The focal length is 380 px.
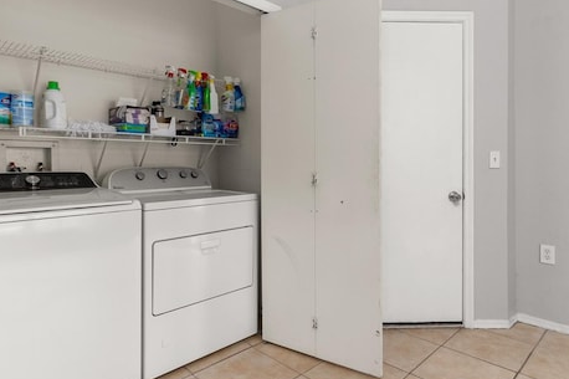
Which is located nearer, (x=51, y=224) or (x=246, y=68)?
(x=51, y=224)

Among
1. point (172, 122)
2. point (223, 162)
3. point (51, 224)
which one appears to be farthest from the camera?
point (223, 162)

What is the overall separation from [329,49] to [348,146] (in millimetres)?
556

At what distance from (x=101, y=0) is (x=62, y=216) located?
1504 millimetres

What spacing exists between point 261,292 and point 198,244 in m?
0.66

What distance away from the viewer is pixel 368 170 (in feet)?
6.59

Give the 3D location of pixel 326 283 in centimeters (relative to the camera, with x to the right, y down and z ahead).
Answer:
(24, 53, 220)

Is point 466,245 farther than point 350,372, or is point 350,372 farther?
point 466,245

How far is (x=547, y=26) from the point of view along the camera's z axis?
248 cm

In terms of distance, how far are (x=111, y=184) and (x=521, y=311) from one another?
2.95 m

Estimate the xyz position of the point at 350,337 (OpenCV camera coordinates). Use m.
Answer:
(0.36, 0.80, 2.12)

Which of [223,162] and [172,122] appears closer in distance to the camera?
[172,122]

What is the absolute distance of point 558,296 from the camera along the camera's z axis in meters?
2.60

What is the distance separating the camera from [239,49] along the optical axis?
285 cm

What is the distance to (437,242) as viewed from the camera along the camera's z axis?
2684 mm

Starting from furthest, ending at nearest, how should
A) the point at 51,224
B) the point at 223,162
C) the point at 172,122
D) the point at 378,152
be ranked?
1. the point at 223,162
2. the point at 172,122
3. the point at 378,152
4. the point at 51,224

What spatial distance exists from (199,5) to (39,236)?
2116mm

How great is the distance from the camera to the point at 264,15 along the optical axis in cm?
235

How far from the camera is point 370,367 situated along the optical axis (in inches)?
81.3

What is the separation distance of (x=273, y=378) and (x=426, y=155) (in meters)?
1.71

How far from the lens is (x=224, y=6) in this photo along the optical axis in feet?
9.69

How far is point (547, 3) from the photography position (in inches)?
97.2

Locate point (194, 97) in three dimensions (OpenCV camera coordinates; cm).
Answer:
(-61, -63, 255)
